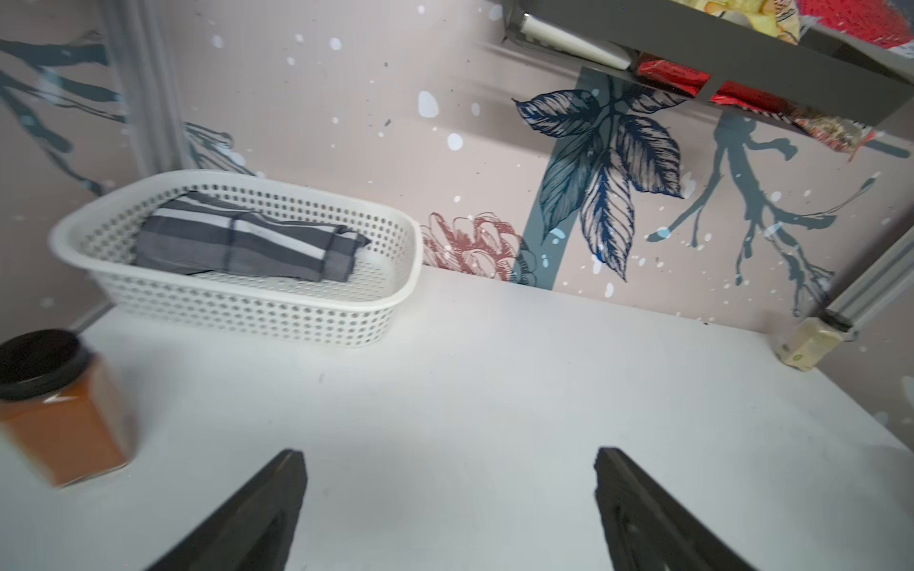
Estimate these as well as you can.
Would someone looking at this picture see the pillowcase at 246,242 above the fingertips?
Yes.
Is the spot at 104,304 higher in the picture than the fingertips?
Yes.
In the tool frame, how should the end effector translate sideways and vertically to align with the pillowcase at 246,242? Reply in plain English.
In the gripper's own frame, pointing the fingers straight at the pillowcase at 246,242 calls for a shift of 25.5 cm to the left and 5.2 cm down.
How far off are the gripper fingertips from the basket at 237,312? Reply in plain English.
The fingertips are 32.3 cm from the basket at 237,312.
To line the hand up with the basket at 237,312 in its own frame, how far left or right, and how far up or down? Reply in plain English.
In the gripper's frame, pointing the fingers straight at the basket at 237,312 calls for a shift of 22.1 cm to the left and 8.9 cm down.
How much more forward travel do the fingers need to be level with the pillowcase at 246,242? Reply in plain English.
About 31.2 cm along the axis.
